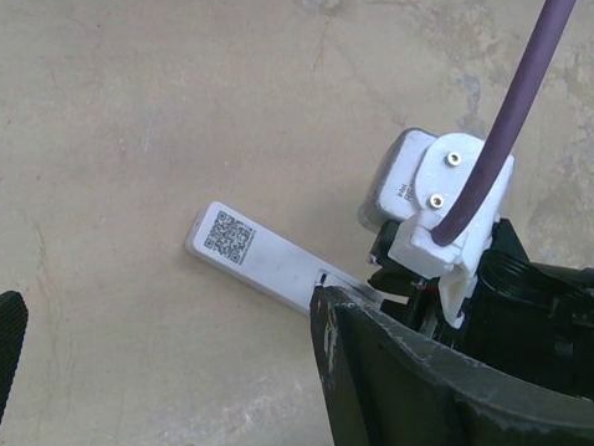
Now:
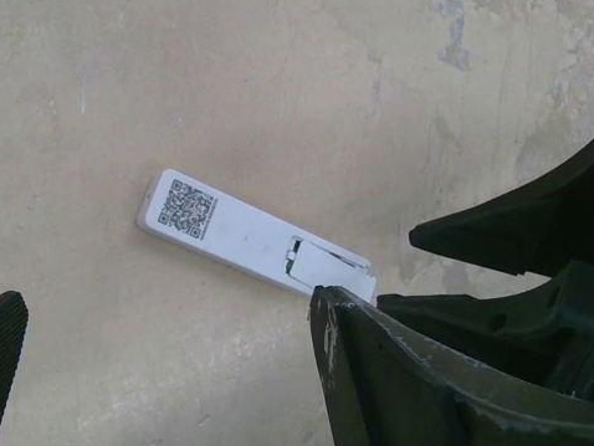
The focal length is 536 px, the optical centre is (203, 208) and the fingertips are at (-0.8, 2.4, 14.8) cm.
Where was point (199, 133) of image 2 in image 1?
[242, 174]
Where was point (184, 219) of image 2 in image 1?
[226, 245]
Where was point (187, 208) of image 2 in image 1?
[229, 236]
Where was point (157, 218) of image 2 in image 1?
[203, 242]
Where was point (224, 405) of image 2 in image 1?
[250, 418]
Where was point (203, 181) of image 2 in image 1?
[244, 214]
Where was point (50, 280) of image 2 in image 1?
[107, 289]
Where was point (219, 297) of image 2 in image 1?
[251, 320]
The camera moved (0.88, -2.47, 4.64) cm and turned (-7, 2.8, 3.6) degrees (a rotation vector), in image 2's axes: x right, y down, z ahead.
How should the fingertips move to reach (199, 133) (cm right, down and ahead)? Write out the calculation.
In image 1: (242, 174)
Lens distortion: small
Without the rotation = (242, 174) rotated by (7, -2.8, -3.6) degrees = (212, 106)
Shift in y = 106 − 133 = -27 px
Pixels from centre = 106 − 208 = -102 px
Depth = (focal length × move down − pixels from centre × move ahead) ÷ shift = (536 × (-2.47) − (-102) × 4.64) ÷ (-27) = (-1323.92 − (-473.28)) ÷ (-27) = -850.64 ÷ (-27) = 31.5 cm
Right of the camera = (x − centre x) × depth ÷ focal length = (199 − 203) × 31.5 ÷ 536 = -0.2 cm
Down from the camera = (y − centre y) × depth ÷ focal length = (133 − 208) × 31.5 ÷ 536 = -4.4 cm
Offset = (right, down, depth) − fingertips = (-0.2, -4.4, 31.5) − (-0.8, 2.4, 14.8) = (0.6, -6.8, 16.7) cm
Would the fingertips close on that exact spot? no
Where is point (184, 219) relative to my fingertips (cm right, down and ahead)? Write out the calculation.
In image 1: (226, 245)
Lens distortion: small
Without the rotation = (226, 245) rotated by (7, -2.8, -3.6) degrees = (200, 179)
Shift in y = 179 − 219 = -40 px
Pixels from centre = 179 − 208 = -29 px
Depth = (focal length × move down − pixels from centre × move ahead) ÷ shift = (536 × (-2.47) − (-29) × 4.64) ÷ (-40) = (-1323.92 − (-134.56)) ÷ (-40) = -1189.36 ÷ (-40) = 29.7 cm
Right of the camera = (x − centre x) × depth ÷ focal length = (184 − 203) × 29.7 ÷ 536 = -1.1 cm
Down from the camera = (y − centre y) × depth ÷ focal length = (219 − 208) × 29.7 ÷ 536 = 0.6 cm
Offset = (right, down, depth) − fingertips = (-1.1, 0.6, 29.7) − (-0.8, 2.4, 14.8) = (-0.3, -1.8, 14.9) cm
Would the fingertips close on that exact spot? no
